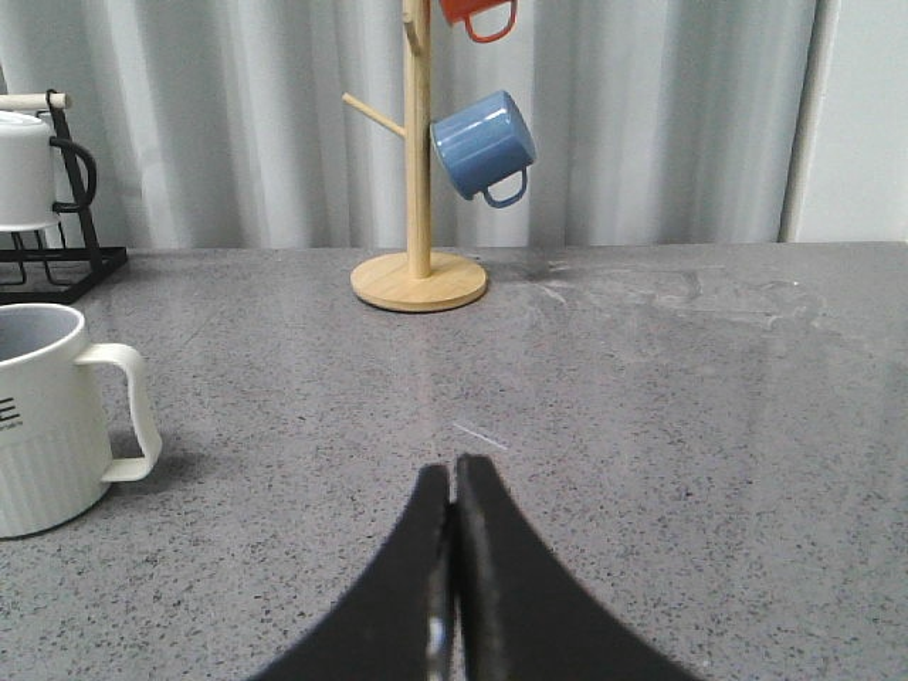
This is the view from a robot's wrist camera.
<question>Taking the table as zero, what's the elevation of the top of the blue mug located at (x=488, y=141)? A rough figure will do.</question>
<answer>16 centimeters.</answer>
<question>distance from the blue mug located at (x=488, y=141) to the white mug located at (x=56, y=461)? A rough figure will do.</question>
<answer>37 centimeters.</answer>
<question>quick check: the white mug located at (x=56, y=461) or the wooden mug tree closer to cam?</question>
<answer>The white mug.</answer>
